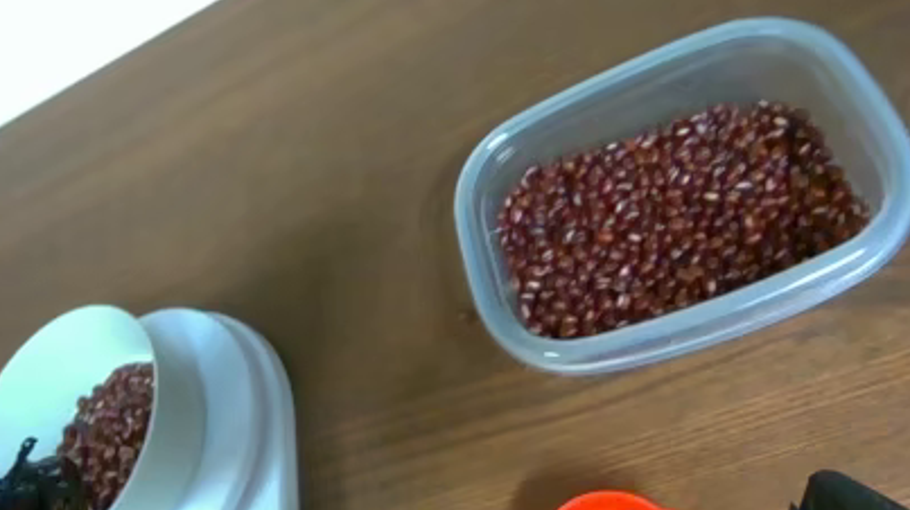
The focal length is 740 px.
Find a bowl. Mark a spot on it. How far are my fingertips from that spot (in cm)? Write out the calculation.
Where the fingertips would meet: pixel (446, 504), depth ≈ 9.5 cm
Bowl: pixel (766, 57), depth ≈ 28.9 cm
Forward = object depth - fingertip depth = 28.9 - 9.5 = 19.4 cm
Right of the fingertips ≈ 12.7 cm
Down from the fingertips ≈ -10.5 cm
Distance = √(forward² + right² + down²) = √(19.4² + 12.7² + (-10.5)²) = 25.5 cm
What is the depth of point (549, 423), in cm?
32.7
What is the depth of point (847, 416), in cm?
27.9
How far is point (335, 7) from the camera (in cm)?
53.0
